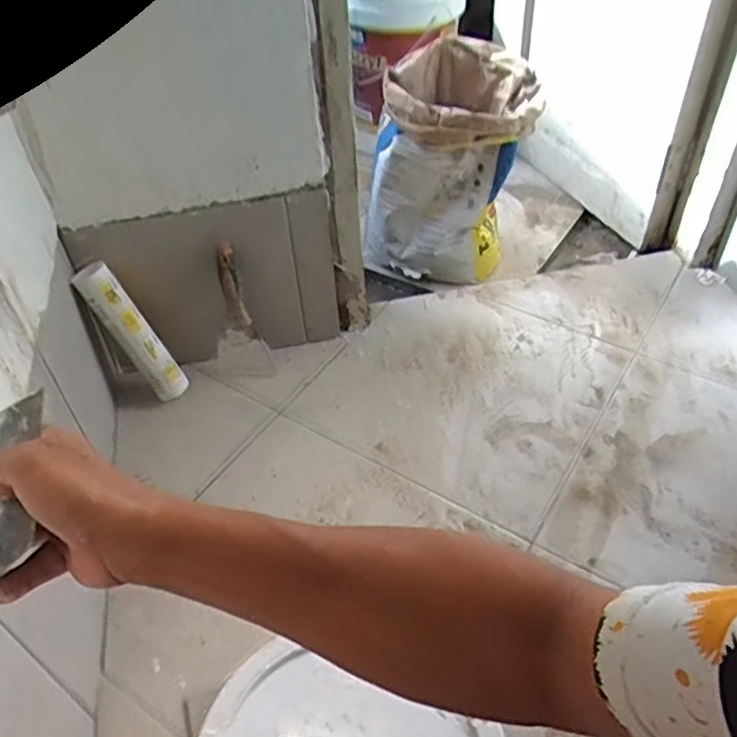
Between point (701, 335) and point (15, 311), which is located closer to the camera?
point (15, 311)

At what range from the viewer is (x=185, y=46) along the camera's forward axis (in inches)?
30.75

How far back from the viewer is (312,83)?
85.9 centimetres

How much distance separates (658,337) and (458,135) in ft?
1.564

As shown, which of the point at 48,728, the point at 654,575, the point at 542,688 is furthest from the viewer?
the point at 654,575

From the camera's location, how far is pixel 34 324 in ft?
2.466

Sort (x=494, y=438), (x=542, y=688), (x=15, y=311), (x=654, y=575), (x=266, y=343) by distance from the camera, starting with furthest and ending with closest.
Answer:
(x=266, y=343)
(x=494, y=438)
(x=654, y=575)
(x=15, y=311)
(x=542, y=688)

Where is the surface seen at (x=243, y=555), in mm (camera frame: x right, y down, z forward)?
(-67, 100, 360)

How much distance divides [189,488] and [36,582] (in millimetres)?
562

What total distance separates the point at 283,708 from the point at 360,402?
455 mm

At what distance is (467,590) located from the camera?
34.7 centimetres

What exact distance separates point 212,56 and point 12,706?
698 millimetres

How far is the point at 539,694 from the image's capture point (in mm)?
345

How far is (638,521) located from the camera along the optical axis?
34.64 inches

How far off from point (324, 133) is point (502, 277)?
0.550m

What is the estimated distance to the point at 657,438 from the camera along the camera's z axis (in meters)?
0.984

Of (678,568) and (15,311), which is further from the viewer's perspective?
(678,568)

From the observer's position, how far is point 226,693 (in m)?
0.698

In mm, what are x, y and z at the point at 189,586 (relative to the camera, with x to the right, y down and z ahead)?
(-97, 119, 365)

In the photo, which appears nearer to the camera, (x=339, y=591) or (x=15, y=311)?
(x=339, y=591)

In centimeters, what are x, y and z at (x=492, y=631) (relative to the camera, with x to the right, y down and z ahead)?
(6.3, 13.4, 34.2)

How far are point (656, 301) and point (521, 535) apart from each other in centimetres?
56.3

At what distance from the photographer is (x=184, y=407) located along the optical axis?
1.053 m
